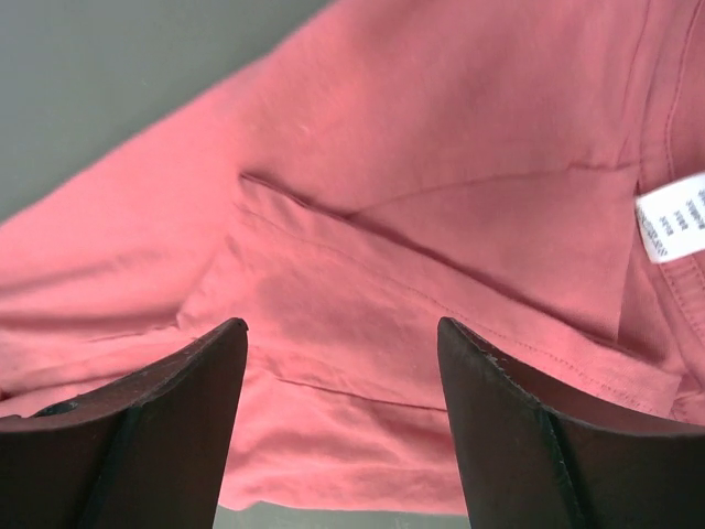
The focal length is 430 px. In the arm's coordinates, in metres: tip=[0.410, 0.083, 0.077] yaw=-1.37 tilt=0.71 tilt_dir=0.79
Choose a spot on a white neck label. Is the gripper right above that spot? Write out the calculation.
White neck label: pixel (672, 215)
Spot straight below the gripper: (386, 288)
Error right in the image ≈ 0.097 m
Error up in the image ≈ 0.039 m
Image right, in the arm's axes = (cos(yaw), sin(yaw)) = (cos(-1.37), sin(-1.37)) = (0.199, -0.980)
Image up, in the arm's axes = (-sin(yaw), cos(yaw)) = (0.980, 0.199)
Move = error right * image right + error up * image up = 0.097 * (0.199, -0.980) + 0.039 * (0.980, 0.199) = (0.058, -0.087) m
Goal = tip + move = (0.410, 0.083) + (0.058, -0.087) = (0.468, -0.004) m
Distance to move = sqrt(0.058^2 + (-0.087)^2) = 0.105 m
Lined up (within 0.02 m)? 0.105 >= 0.02, so no
